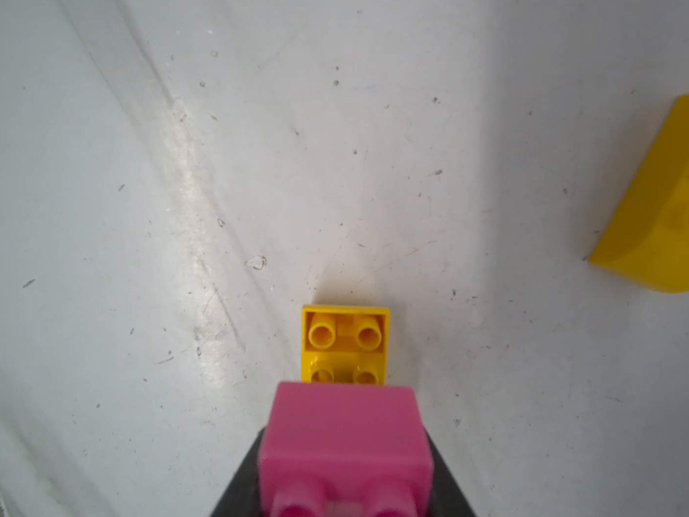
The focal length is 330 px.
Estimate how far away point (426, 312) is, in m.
0.14
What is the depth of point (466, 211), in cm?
12.9
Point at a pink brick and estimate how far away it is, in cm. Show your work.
Position in the image: (344, 456)
Edges: (259, 464), (432, 469)
Size in pixels = √((432 - 259)² + (469 - 464)²) = 173 px
Real size ≈ 3.4 cm
Distance = focal length · real size / size in pixels = 330 · 3.4 / 173 = 6.5 cm
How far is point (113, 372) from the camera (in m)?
0.14
